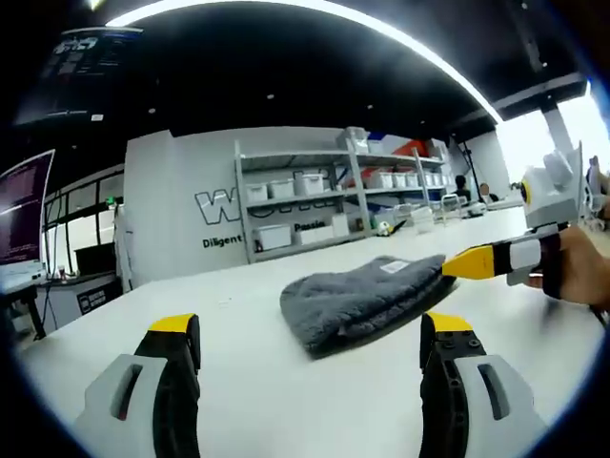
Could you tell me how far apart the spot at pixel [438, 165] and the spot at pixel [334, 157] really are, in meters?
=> 2.895
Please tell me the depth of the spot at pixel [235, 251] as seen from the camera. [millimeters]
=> 2542
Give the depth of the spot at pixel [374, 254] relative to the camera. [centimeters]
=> 66.9
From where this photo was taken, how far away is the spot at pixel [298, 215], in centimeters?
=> 291.5
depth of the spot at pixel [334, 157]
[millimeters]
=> 2767
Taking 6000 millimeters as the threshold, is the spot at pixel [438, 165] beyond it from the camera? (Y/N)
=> N
